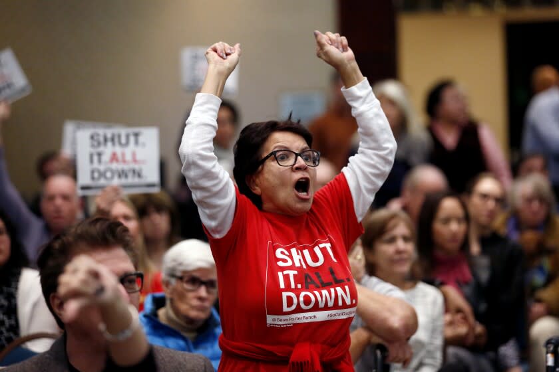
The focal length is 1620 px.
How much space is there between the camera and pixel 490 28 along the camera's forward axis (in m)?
20.8

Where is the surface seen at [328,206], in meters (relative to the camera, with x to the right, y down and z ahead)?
(0.18, 0.08, 5.85)

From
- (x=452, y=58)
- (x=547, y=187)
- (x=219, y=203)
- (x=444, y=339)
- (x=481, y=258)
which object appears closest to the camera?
(x=219, y=203)

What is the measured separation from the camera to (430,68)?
68.0 ft

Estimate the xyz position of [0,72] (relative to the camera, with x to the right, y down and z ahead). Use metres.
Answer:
(-1.85, -0.75, 10.73)

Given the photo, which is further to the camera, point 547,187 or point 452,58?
point 452,58

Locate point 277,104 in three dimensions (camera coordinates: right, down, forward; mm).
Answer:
(-23, -790, 15661)

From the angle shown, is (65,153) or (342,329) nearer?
(342,329)

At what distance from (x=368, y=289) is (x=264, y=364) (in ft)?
4.87

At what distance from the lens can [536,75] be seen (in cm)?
1522

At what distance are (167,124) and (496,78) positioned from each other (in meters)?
7.10

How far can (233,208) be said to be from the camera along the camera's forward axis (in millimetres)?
5356

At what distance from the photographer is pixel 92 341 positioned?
475cm

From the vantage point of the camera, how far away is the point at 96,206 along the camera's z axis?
8.49 meters

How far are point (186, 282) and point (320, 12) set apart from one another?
8.73 meters

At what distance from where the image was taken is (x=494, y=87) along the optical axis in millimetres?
20926

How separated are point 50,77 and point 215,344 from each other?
6250mm

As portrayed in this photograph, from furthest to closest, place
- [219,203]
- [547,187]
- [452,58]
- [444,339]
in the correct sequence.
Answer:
[452,58] → [547,187] → [444,339] → [219,203]

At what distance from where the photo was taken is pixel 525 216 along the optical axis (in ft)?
38.8

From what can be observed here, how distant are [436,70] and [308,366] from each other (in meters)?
15.7

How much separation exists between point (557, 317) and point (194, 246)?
3.66 m

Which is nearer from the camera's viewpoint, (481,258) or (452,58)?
(481,258)

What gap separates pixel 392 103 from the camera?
12820mm
